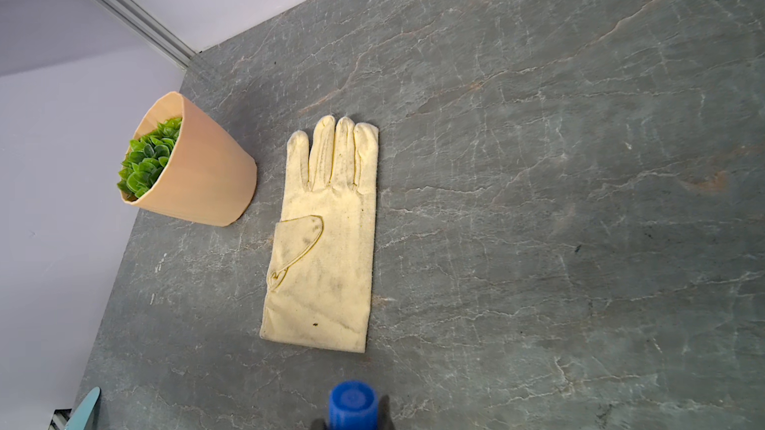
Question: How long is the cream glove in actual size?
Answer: 0.231 metres.

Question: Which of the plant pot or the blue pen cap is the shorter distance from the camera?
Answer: The blue pen cap.

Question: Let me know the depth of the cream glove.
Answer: 0.354 metres.

